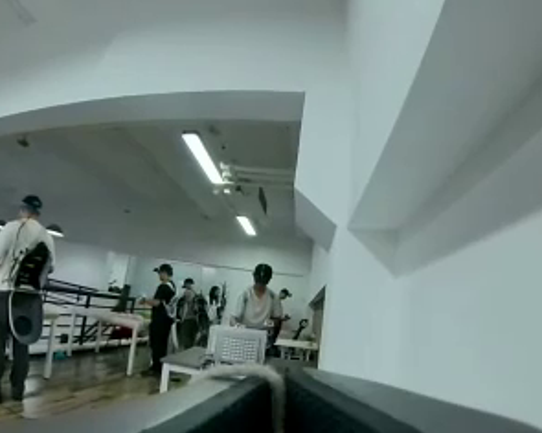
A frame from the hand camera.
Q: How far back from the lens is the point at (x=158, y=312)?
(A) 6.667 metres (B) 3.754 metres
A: B
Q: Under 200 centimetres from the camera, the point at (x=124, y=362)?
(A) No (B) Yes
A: A
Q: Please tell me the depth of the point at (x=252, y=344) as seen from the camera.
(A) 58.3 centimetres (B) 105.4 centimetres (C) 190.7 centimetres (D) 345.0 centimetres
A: C
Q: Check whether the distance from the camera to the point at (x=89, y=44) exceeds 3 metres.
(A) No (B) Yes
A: A
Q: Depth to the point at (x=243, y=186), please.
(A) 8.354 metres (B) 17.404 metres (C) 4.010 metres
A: C
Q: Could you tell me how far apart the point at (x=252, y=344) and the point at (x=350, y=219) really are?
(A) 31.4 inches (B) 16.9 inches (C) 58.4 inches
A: C
